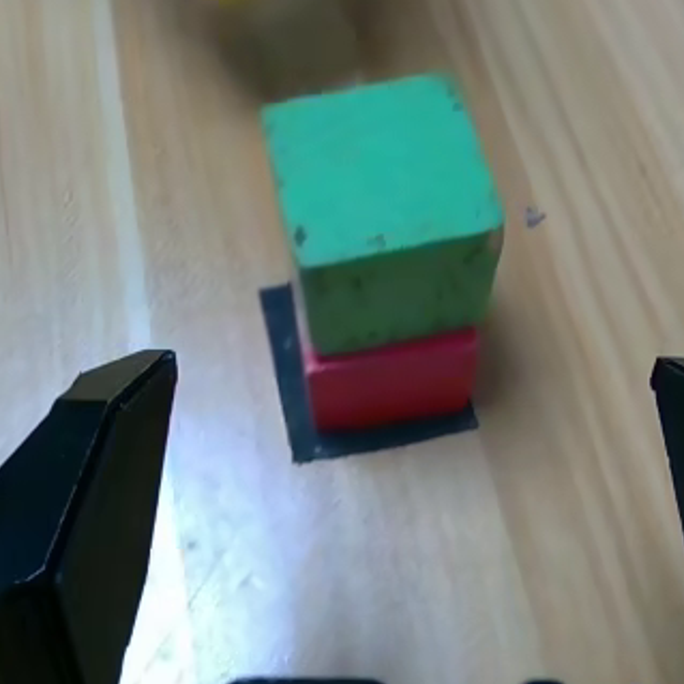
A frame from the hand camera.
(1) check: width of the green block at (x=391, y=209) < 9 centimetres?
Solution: yes
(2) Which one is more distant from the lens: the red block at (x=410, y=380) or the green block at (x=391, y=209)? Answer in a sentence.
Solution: The red block is the farther one.
